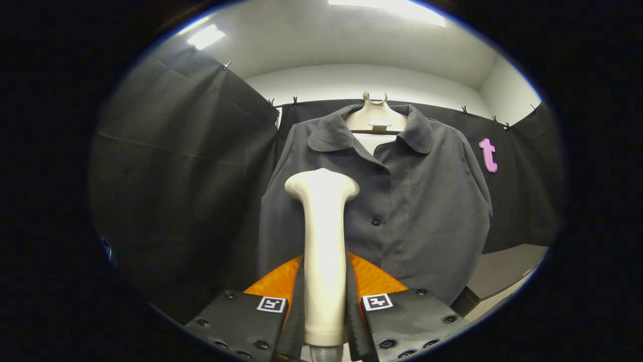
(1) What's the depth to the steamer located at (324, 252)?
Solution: 112 millimetres
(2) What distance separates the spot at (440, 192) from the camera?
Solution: 250 millimetres
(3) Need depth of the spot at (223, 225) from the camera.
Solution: 759 millimetres
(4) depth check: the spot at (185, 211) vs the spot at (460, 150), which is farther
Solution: the spot at (185, 211)
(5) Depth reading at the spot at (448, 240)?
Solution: 217 millimetres
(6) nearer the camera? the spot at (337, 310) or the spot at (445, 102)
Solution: the spot at (337, 310)
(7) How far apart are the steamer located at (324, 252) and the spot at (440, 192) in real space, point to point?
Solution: 256 millimetres
